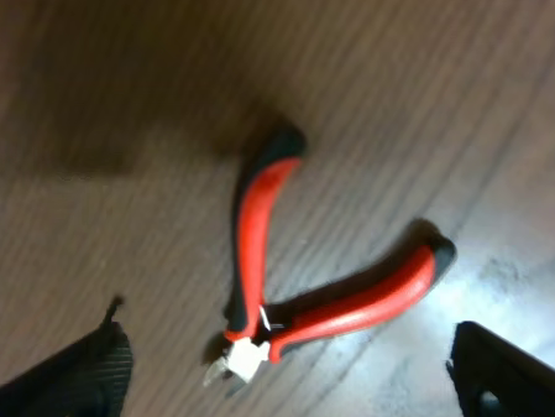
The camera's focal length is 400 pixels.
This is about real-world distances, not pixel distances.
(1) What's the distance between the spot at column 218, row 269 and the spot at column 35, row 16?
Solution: approximately 10.8 centimetres
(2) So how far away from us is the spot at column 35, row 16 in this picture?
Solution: approximately 13.5 centimetres
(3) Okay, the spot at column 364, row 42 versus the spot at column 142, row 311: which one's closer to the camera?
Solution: the spot at column 364, row 42
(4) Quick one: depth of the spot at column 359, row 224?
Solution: approximately 15.2 centimetres
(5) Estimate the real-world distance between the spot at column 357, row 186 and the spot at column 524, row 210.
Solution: approximately 6.5 centimetres
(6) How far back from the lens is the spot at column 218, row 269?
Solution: approximately 15.8 centimetres
